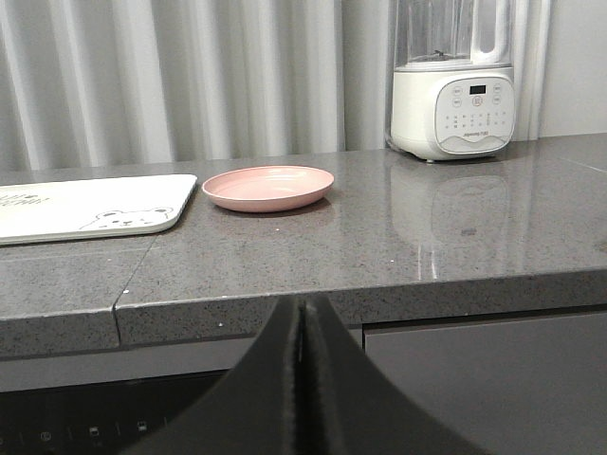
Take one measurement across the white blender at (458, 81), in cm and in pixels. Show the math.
Real size ≈ 21.6 cm
Edge pixels: (393, 81), (512, 81)
Apparent size = 512 − 393 = 119 px
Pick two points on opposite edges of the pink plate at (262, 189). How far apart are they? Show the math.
Real size ≈ 18.8 cm
Edge pixels: (202, 189), (328, 189)
Apparent size = 328 − 202 = 126 px
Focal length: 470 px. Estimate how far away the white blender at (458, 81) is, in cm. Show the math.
Depth = focal length × real size / apparent size = 470 × 21.6 / 119 = 85.3 cm
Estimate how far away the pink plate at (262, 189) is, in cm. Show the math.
Depth = focal length × real size / apparent size = 470 × 18.8 / 126 = 70.1 cm
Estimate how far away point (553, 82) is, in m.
1.050
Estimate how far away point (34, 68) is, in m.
0.977
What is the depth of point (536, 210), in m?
0.610
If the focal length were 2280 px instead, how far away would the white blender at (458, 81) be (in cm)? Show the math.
Depth = focal length × real size / apparent size = 2280 × 21.6 / 119 = 413.8 cm
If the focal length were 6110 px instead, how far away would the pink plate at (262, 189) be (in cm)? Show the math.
Depth = focal length × real size / apparent size = 6110 × 18.8 / 126 = 911.7 cm
